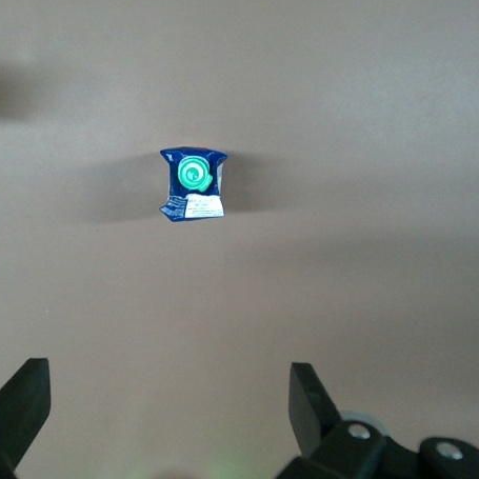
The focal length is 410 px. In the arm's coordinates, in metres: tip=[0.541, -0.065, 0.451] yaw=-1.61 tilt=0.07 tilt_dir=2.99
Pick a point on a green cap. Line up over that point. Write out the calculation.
Green cap: at (196, 178)
Spot straight below the gripper: (191, 225)
Error right in the image ≈ 0.010 m
Error up in the image ≈ 0.075 m
Image right, in the arm's axes = (cos(yaw), sin(yaw)) = (cos(-1.61), sin(-1.61)) = (-0.039, -0.999)
Image up, in the arm's axes = (-sin(yaw), cos(yaw)) = (0.999, -0.039)
Move = error right × image right + error up × image up = 0.010 × (-0.039, -0.999) + 0.075 × (0.999, -0.039) = (0.075, -0.013) m
Goal = tip + move = (0.541, -0.065) + (0.075, -0.013) = (0.616, -0.078) m
Distance to move = √(0.075² + (-0.013)²) = 0.076 m
Lined up before the move (within 0.02 m)? 0.076 ≥ 0.02, so no
